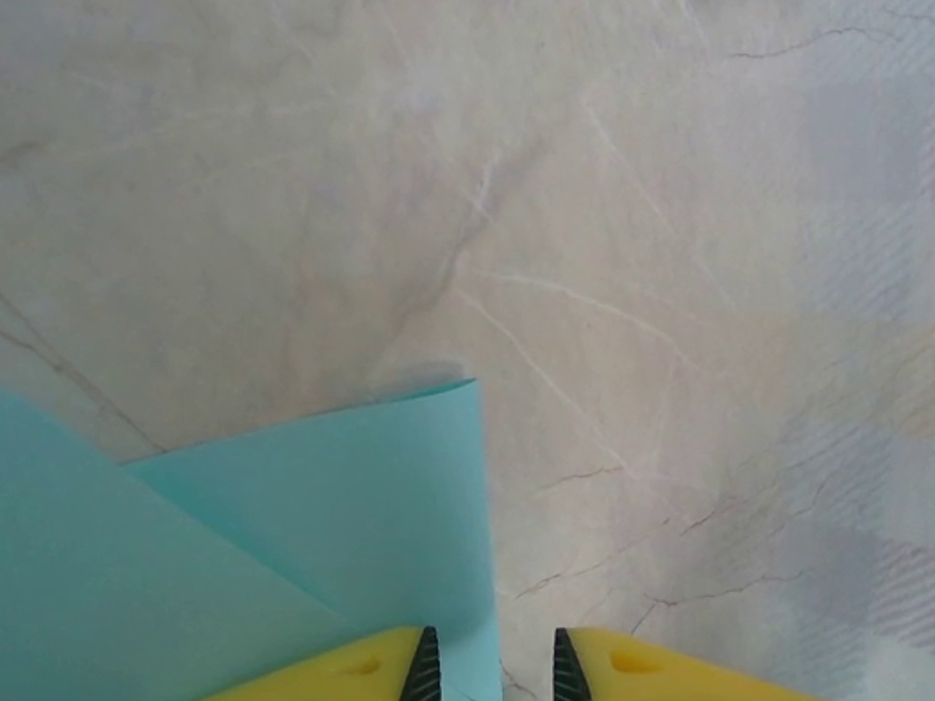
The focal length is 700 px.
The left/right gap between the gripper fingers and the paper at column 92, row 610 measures 0.038 m to the left.
